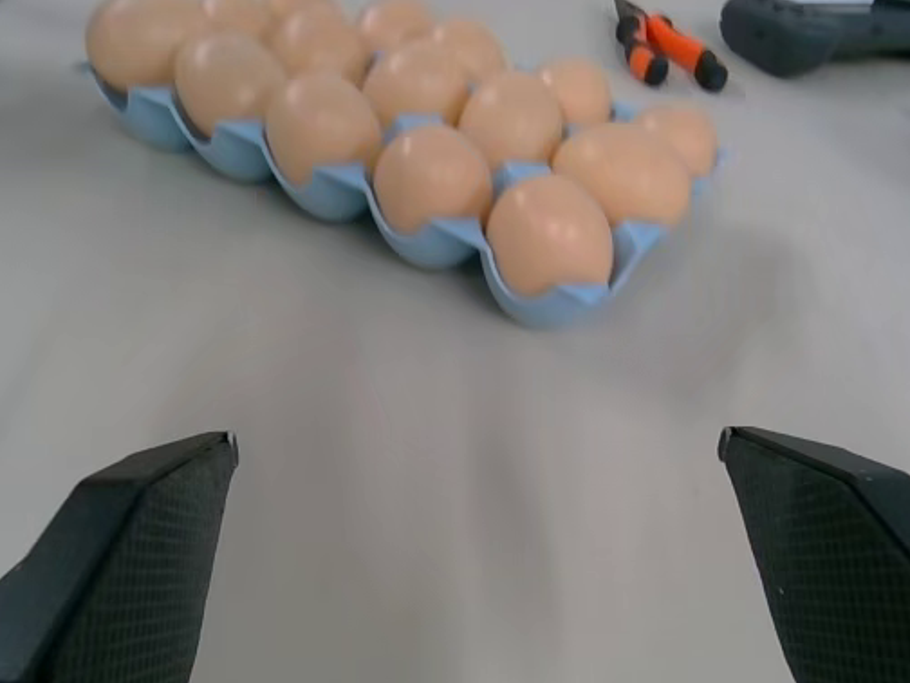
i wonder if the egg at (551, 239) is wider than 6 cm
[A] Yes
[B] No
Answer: B
